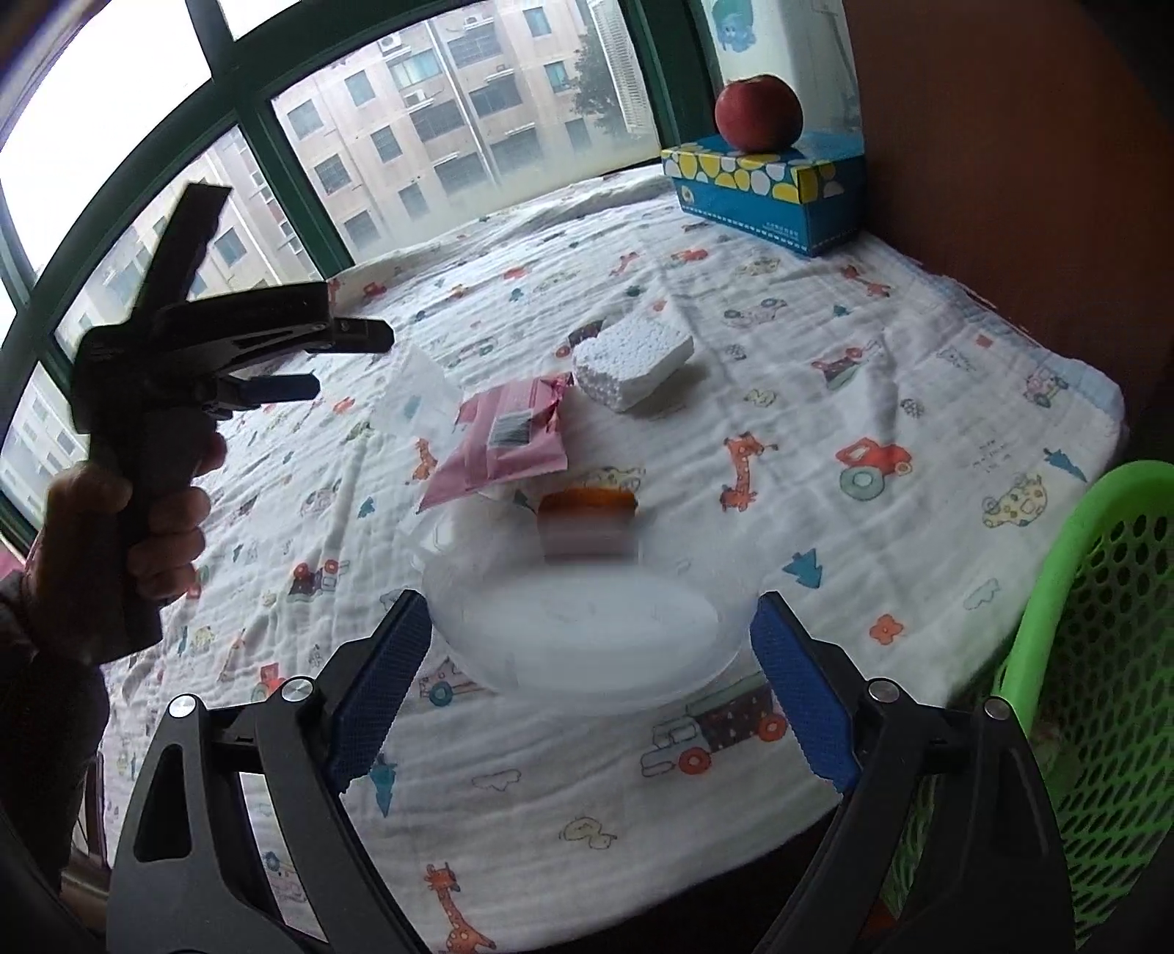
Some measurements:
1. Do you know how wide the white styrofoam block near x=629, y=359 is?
7.4 cm
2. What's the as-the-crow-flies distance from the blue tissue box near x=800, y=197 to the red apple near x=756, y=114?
10.1 cm
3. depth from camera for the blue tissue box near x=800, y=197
28.9 cm
